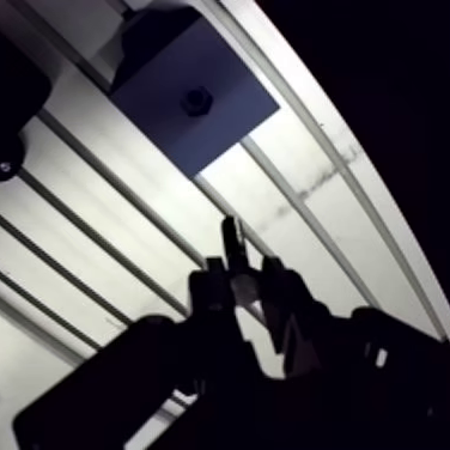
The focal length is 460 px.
**Question:** I'm curious how wide the blue block is.
**Answer:** Edge to edge, the blue block spans 7 cm.

**Question:** What's the distance from my viewpoint to the blue block?
**Answer:** In this image, the depth of the blue block is roughly 27 cm.

